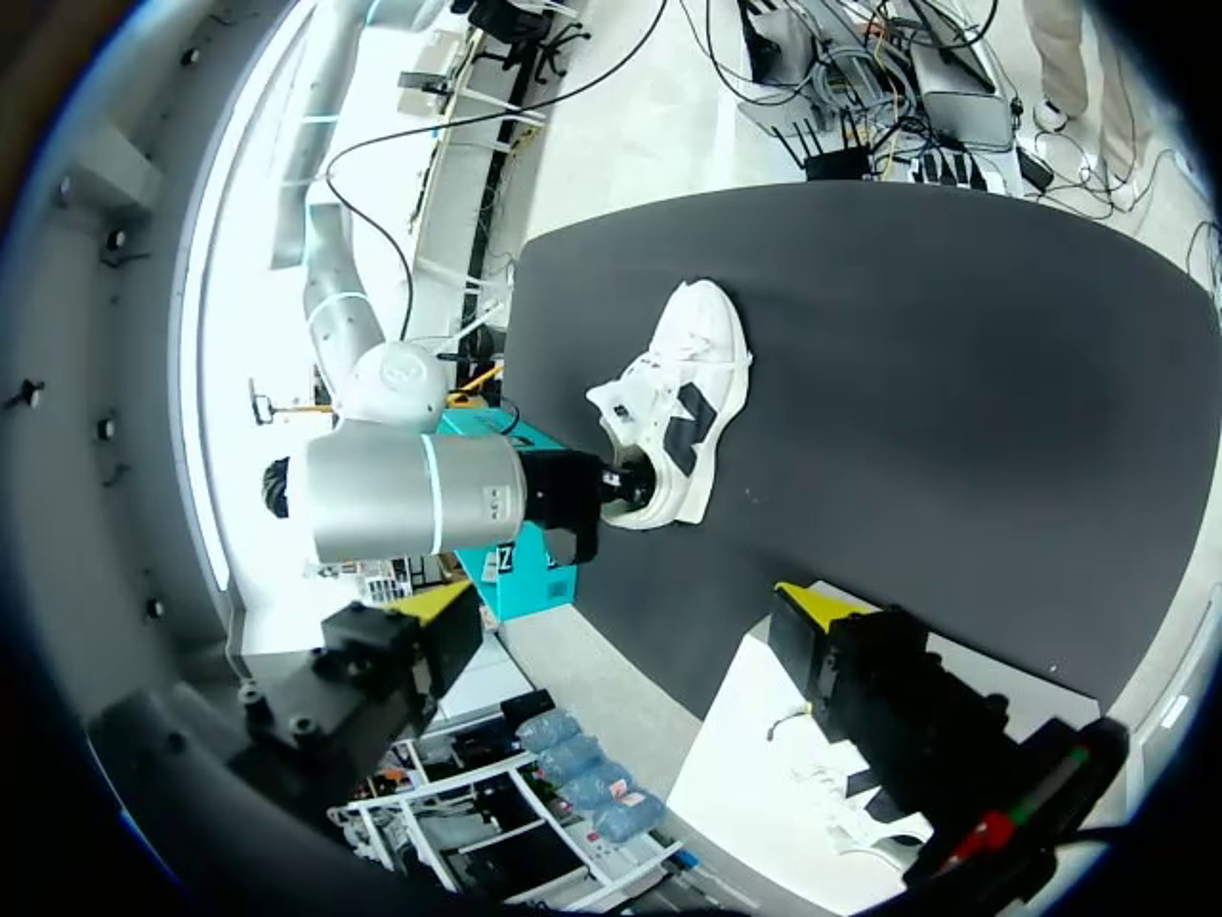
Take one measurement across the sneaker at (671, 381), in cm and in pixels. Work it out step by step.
True span: about 28.3 cm
Endpoints: (619, 527), (708, 281)
Span in the image = sqrt((708 - 619)^2 + (527 - 281)^2) = 262 px
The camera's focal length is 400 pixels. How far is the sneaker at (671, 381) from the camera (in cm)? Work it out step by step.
Distance = focal length * true span / span in the image = 400 * 28.3 / 262 = 43.2 cm
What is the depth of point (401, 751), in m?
1.925
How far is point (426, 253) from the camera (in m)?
2.729
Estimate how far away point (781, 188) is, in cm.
35.2
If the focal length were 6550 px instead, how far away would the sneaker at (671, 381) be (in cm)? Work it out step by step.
Distance = focal length * true span / span in the image = 6550 * 28.3 / 262 = 707.5 cm
